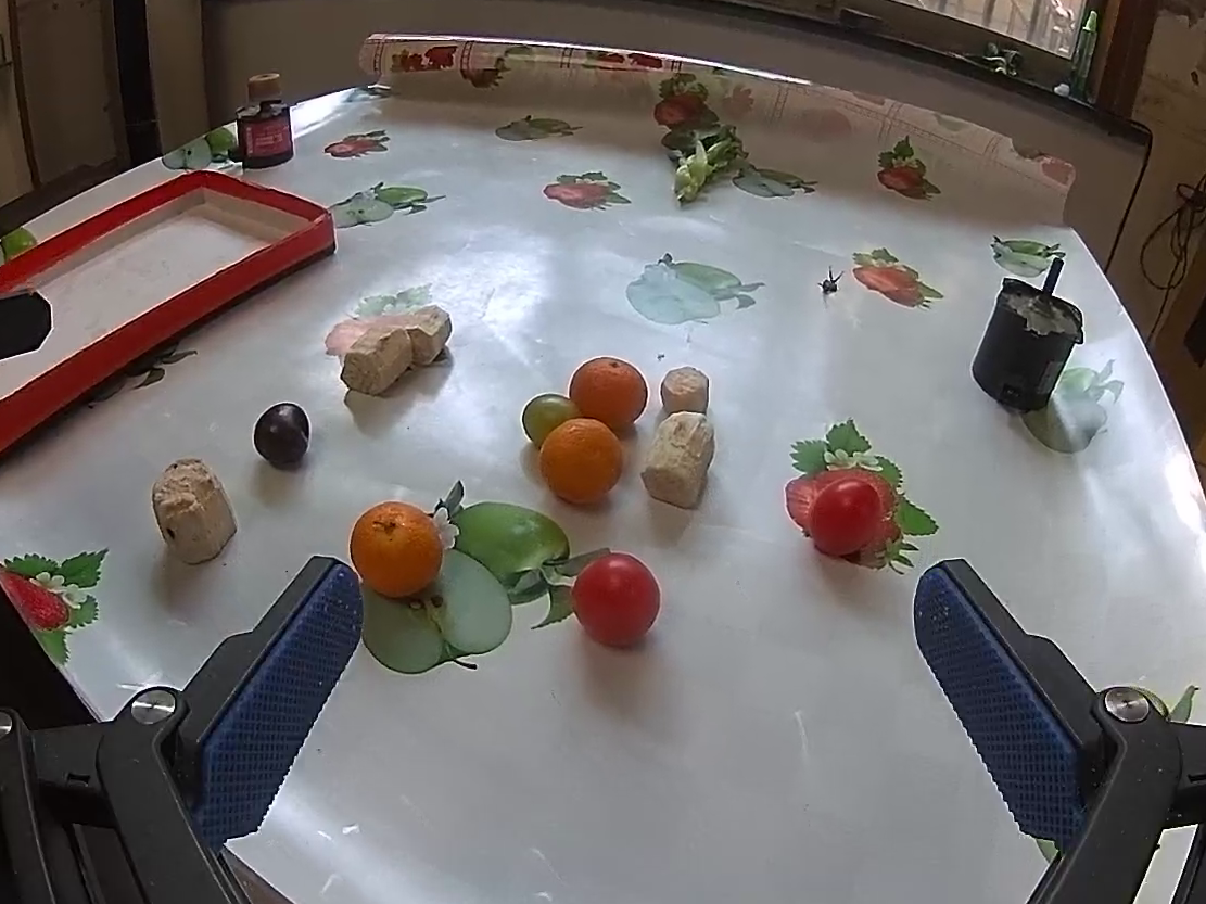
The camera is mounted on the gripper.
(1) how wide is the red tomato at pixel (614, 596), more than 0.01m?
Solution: yes
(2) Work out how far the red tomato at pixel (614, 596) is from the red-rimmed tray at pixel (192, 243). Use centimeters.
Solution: Looks like 43.6cm.
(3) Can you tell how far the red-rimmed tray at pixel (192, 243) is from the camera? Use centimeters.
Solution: Depth: 42.9cm.
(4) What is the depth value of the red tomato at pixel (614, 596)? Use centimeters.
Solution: Around 21.5cm.
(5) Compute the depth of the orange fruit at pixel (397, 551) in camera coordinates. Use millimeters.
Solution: It's 218mm away.
